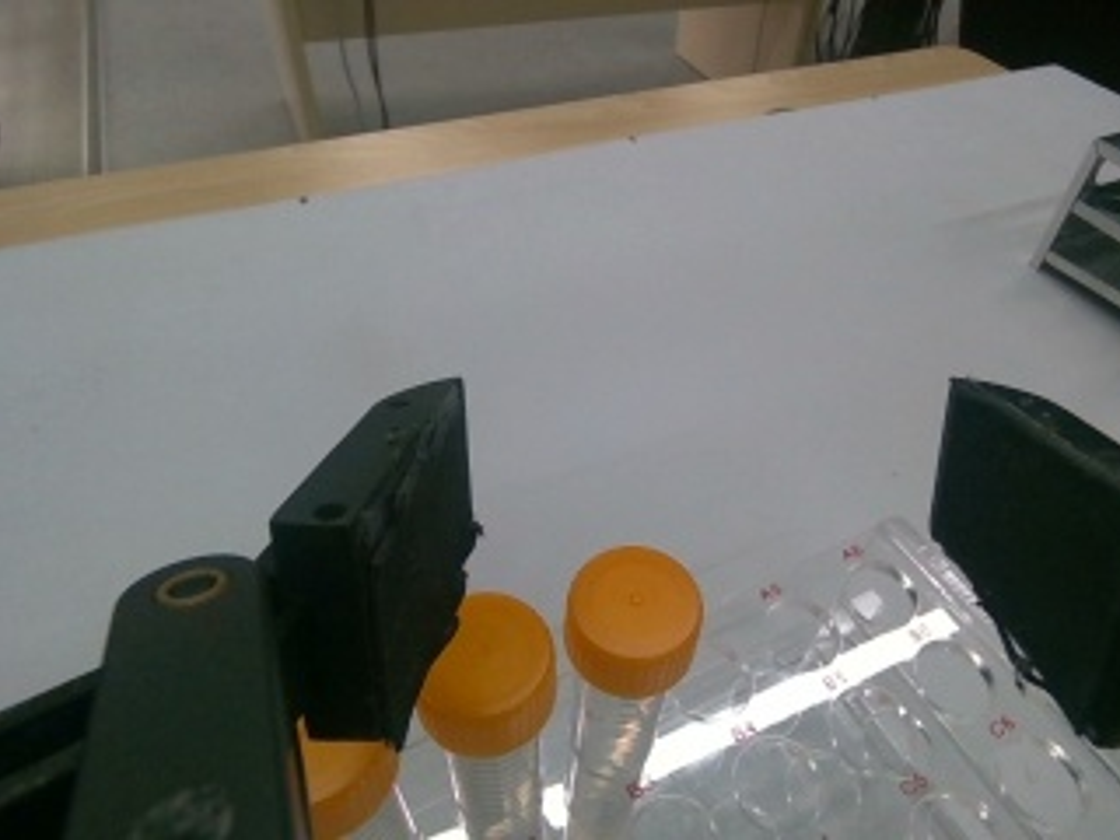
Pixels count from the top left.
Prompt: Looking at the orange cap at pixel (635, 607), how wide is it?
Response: 0.020m.

